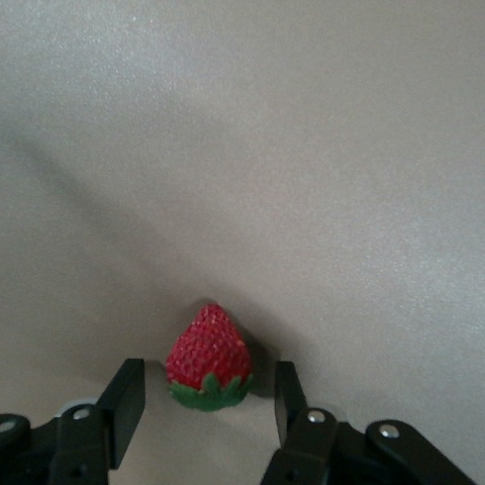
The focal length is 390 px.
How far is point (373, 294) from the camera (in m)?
0.148
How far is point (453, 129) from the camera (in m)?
0.140
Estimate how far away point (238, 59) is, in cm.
14.0
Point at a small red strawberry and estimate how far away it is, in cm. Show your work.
Position in the image: (208, 358)
Edge pixels: (183, 404), (239, 331)
Span in the image = √((239 − 183)² + (404 − 331)²) = 92 px
Actual span ≈ 3.1 cm
Distance = focal length × actual span ÷ span in the image = 390 × 3.1 ÷ 92 = 13.1 cm
